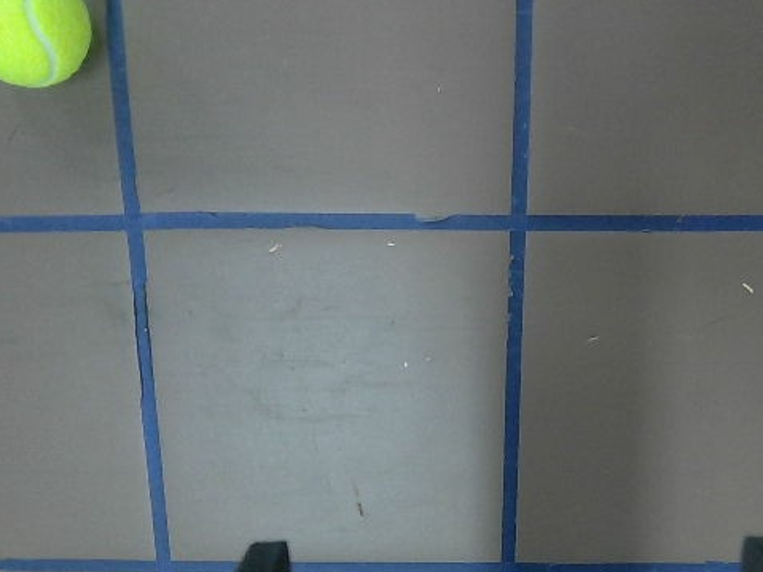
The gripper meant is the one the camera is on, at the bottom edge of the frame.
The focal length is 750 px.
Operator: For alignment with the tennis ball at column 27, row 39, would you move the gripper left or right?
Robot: left
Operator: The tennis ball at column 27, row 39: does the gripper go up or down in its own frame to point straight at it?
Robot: up
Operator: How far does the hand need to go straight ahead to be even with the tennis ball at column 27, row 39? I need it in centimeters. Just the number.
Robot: 26.0
